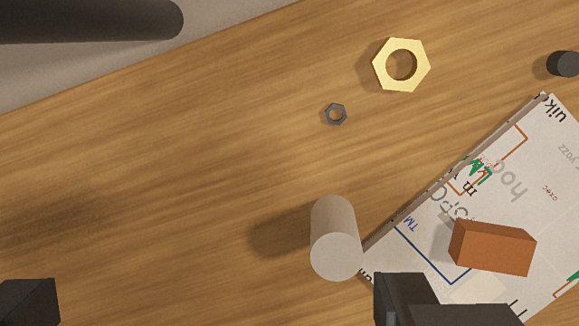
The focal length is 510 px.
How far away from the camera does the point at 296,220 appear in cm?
43.7

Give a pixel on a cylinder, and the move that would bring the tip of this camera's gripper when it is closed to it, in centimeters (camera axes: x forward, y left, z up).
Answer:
[335,239], offset (20.9, -5.2, -1.6)

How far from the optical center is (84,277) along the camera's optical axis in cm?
46.1

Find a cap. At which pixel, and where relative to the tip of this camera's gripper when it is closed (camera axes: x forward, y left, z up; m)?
[564,63], offset (0.237, -0.225, 0.111)

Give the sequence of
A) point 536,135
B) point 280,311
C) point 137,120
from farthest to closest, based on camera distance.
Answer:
point 280,311 > point 137,120 > point 536,135

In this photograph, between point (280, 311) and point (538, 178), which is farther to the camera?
point (280, 311)

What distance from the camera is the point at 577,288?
0.440 metres

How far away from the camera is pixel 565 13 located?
386 mm

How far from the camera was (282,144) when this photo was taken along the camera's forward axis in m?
0.422

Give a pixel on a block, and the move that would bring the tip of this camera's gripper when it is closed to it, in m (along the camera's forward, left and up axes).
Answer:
(491, 247), offset (0.249, -0.176, -0.028)

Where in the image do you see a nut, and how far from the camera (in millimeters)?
(341,119), 405 millimeters

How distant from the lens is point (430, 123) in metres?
0.412

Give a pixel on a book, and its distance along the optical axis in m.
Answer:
[501,192], 0.405 m

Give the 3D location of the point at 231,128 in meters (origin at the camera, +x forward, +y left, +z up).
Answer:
(0.420, 0.048, 0.029)

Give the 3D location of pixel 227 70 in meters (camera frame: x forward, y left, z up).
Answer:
(0.409, 0.050, 0.075)

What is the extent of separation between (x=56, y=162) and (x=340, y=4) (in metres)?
0.273

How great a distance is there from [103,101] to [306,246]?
8.30 inches

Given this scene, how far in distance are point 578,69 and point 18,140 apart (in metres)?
0.453

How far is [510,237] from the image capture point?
386 mm

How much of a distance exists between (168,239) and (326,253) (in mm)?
163

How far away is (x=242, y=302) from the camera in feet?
1.506
